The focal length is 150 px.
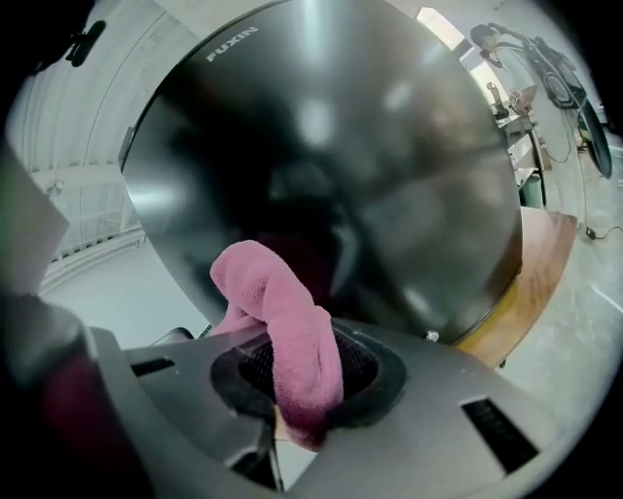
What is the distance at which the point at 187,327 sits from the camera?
2079mm
